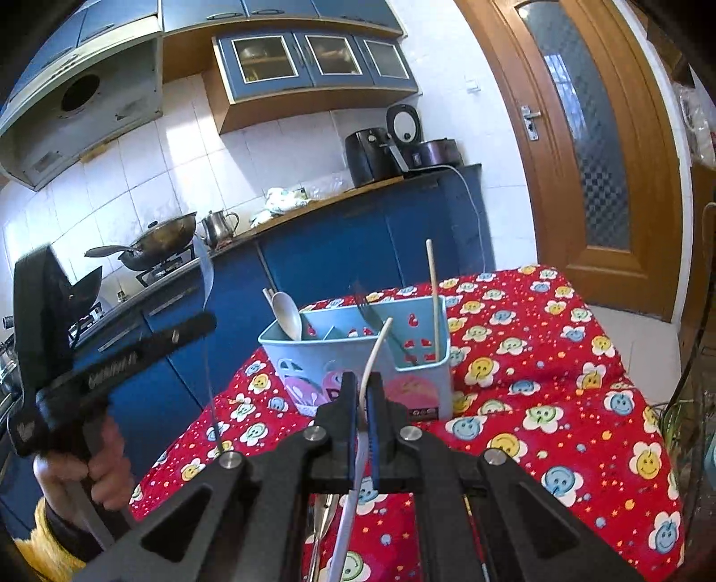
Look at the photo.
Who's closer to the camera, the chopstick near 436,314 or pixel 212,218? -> The chopstick near 436,314.
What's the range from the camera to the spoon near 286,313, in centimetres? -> Approx. 31.2 centimetres.
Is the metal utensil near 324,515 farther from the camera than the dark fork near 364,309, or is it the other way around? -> The dark fork.
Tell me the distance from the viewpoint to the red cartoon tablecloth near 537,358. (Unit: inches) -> Approx. 10.2 inches.
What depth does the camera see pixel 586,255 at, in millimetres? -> Approx. 1001 millimetres.
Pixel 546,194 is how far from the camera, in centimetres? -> Approx. 102.7 centimetres.
